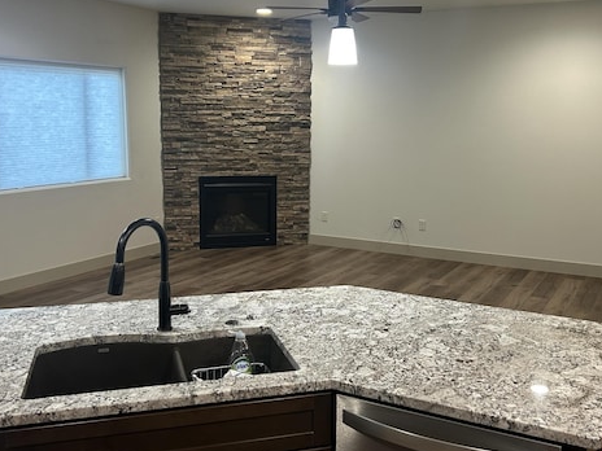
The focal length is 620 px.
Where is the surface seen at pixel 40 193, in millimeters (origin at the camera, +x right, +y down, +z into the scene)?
(-2376, -293, 5695)

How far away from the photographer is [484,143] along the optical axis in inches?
256

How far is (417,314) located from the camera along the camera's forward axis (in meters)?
2.19

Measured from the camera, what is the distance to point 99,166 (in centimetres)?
638

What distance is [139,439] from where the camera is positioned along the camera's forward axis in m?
1.52

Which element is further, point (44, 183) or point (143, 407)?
point (44, 183)

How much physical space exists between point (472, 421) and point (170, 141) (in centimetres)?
599

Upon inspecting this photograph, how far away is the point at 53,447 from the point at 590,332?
1.62m

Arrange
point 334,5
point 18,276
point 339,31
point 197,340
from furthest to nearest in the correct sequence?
point 18,276 → point 334,5 → point 339,31 → point 197,340

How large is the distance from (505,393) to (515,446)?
15 centimetres

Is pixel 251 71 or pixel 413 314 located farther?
pixel 251 71

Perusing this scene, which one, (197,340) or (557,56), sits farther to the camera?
(557,56)

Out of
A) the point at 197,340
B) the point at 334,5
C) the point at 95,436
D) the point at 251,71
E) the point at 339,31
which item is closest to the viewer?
the point at 95,436

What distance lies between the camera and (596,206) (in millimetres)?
6038

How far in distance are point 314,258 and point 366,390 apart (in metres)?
5.30

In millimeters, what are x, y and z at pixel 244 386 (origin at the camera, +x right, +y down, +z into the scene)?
(-142, 406, 1587)

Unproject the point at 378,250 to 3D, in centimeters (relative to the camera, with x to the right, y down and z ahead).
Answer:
(90, 29, 727)

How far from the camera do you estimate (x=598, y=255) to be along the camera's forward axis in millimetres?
6109

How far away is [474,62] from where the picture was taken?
6.42m

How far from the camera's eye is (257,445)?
1.61 m

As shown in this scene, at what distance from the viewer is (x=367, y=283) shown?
5.88 meters

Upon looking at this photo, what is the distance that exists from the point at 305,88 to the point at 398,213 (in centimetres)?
184

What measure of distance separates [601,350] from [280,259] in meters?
5.08
